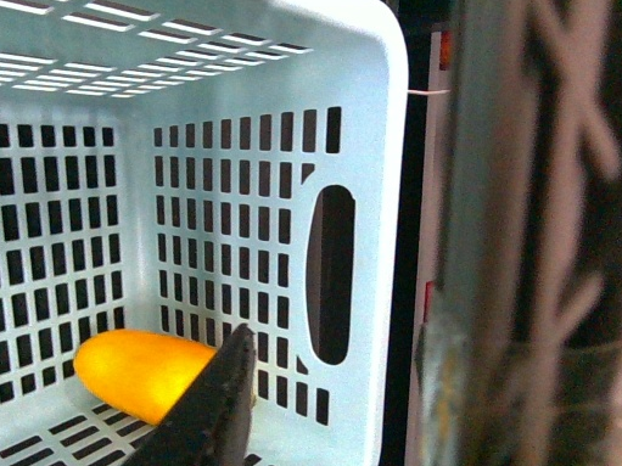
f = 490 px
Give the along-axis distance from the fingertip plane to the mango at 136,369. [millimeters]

143

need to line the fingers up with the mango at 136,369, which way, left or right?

left

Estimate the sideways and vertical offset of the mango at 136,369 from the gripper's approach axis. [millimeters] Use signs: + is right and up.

(-100, -148)

